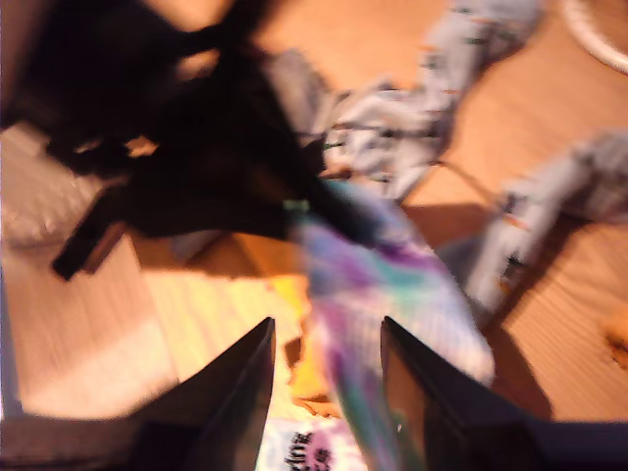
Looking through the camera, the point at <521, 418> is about 0.077 m away.
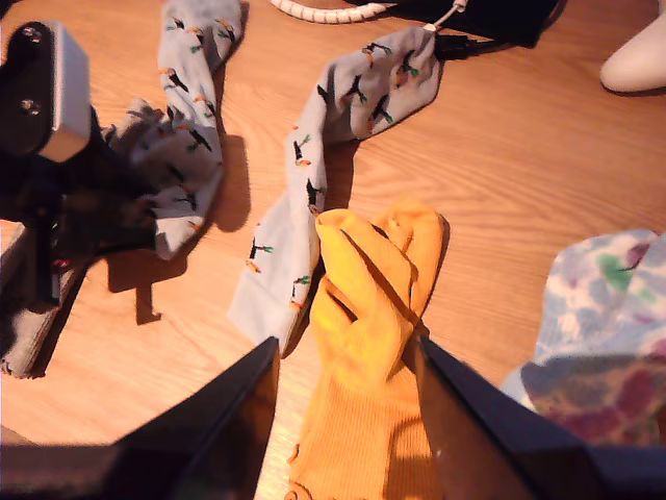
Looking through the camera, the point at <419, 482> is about 0.266 m away.
